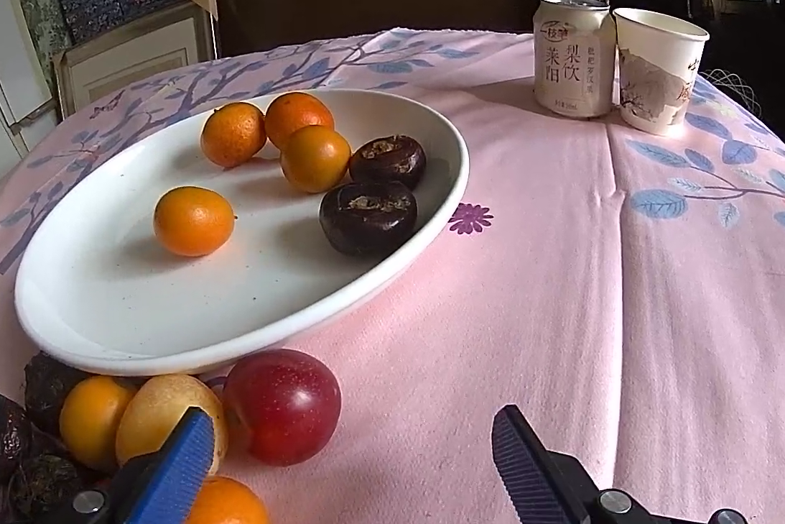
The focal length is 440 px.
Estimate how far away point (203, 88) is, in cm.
46.7
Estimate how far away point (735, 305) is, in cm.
14.3
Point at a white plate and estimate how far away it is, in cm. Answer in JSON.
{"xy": [106, 301], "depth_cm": 20.7}
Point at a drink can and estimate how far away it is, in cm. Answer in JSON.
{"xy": [573, 29], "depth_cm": 23.7}
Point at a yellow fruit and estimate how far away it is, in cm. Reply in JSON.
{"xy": [94, 405], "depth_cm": 13.5}
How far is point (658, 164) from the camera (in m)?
0.224
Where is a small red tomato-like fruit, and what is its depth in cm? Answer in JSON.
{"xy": [281, 398], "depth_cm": 12.6}
